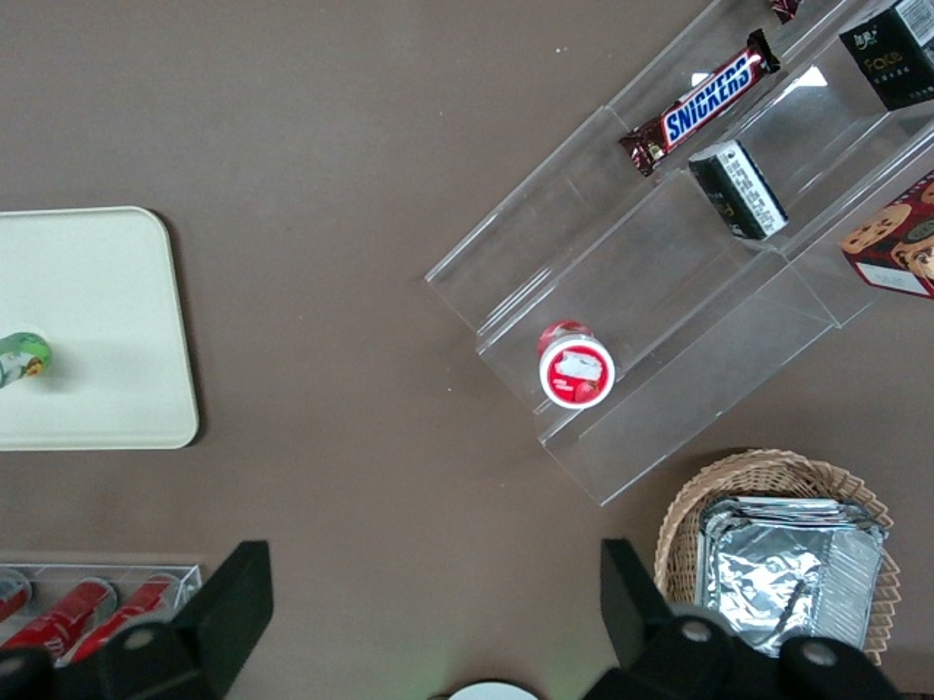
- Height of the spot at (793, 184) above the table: 23mm
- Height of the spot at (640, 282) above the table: 51mm
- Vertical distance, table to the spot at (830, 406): 0mm
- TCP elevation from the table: 435mm
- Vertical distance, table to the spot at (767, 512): 59mm
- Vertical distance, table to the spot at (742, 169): 143mm
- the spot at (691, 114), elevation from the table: 49mm
